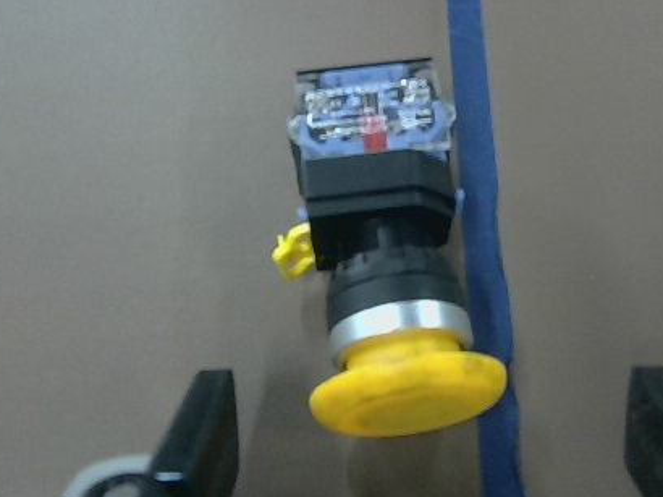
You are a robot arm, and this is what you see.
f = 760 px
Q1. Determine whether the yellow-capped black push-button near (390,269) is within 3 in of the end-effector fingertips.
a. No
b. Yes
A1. b. Yes

